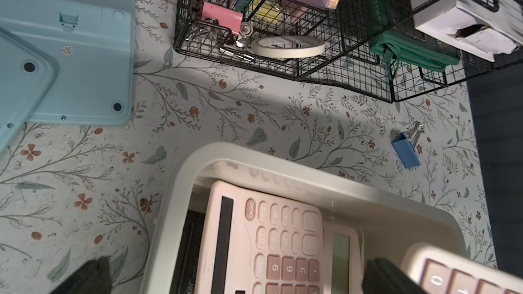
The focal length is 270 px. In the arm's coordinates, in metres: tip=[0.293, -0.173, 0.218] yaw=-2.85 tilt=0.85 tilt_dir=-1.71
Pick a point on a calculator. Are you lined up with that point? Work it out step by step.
Calculator: pixel (277, 289)
Going straight down, the gripper lands at: (145, 228)
Offset right in the image: about 0.107 m
Offset up in the image: about -0.047 m
Image right, in the arm's axes = (cos(yaw), sin(yaw)) = (cos(-2.85), sin(-2.85)) = (-0.958, -0.287)
Image up, in the arm's axes = (-sin(yaw), cos(yaw)) = (0.287, -0.958)
Move = offset right * image right + offset up * image up = 0.107 * (-0.958, -0.287) + (-0.047) * (0.287, -0.958) = (-0.116, 0.014) m
Target = tip + move = (0.293, -0.173) + (-0.116, 0.014) = (0.177, -0.159) m
Distance to move = sqrt((-0.116)^2 + 0.014^2) = 0.117 m
Lined up (within 0.02 m)? 0.117 >= 0.02, so no
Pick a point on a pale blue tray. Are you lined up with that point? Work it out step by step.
Pale blue tray: pixel (72, 17)
Going straight down, the gripper lands at: (145, 228)
Offset right in the image: about -0.087 m
Offset up in the image: about 0.180 m
Image right, in the arm's axes = (cos(yaw), sin(yaw)) = (cos(-2.85), sin(-2.85)) = (-0.958, -0.287)
Image up, in the arm's axes = (-sin(yaw), cos(yaw)) = (0.287, -0.958)
Move = offset right * image right + offset up * image up = -0.087 * (-0.958, -0.287) + 0.180 * (0.287, -0.958) = (0.135, -0.147) m
Target = tip + move = (0.293, -0.173) + (0.135, -0.147) = (0.428, -0.320) m
Distance to move = sqrt(0.135^2 + (-0.147)^2) = 0.200 m
Lined up (within 0.02 m)? 0.200 >= 0.02, so no
